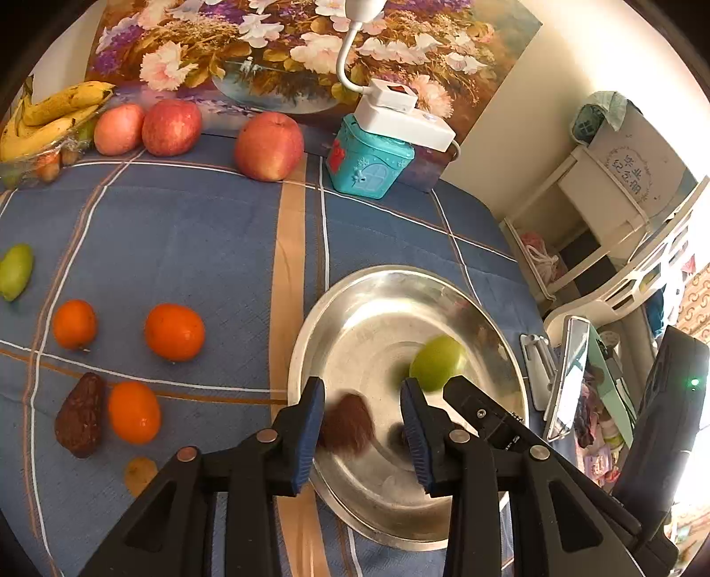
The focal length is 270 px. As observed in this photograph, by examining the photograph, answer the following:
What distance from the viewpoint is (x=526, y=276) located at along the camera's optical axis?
0.49 metres

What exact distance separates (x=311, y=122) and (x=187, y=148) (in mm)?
162

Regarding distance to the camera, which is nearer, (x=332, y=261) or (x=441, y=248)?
(x=332, y=261)

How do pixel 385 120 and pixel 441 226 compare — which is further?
pixel 441 226

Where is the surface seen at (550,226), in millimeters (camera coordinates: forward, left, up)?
(590, -529, 235)

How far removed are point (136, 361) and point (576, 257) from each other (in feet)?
3.17

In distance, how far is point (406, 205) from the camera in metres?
0.36

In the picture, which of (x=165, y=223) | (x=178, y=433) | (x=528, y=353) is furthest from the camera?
(x=528, y=353)

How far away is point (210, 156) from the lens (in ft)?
0.80

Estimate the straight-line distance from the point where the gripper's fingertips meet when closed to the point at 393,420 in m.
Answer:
0.09

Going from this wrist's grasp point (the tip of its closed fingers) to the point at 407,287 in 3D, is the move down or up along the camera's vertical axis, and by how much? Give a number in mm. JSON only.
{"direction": "up", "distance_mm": 56}

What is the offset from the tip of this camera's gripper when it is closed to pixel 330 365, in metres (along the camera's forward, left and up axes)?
(0.065, 0.020, -0.005)

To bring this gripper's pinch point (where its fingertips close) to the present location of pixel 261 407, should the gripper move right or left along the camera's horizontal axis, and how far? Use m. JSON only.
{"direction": "left", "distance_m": 0.063}

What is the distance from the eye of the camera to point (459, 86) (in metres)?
0.26

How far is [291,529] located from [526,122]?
2.134 feet

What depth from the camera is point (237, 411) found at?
0.504ft

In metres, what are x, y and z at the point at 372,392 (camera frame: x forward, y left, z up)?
(0.203, -0.010, -0.062)

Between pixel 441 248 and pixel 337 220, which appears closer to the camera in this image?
pixel 337 220

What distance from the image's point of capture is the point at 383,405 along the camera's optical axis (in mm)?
202

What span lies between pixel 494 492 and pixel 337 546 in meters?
0.15

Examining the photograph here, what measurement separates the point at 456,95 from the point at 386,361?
1.206 feet

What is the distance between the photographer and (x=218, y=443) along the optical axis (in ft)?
0.46

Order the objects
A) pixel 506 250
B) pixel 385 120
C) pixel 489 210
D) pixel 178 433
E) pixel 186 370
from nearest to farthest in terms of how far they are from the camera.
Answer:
1. pixel 178 433
2. pixel 186 370
3. pixel 385 120
4. pixel 506 250
5. pixel 489 210

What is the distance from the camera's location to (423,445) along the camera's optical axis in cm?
7.8

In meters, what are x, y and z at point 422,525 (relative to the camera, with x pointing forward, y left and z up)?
(0.149, -0.046, -0.155)

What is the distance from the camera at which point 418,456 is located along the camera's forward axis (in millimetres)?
81

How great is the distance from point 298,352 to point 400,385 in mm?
98
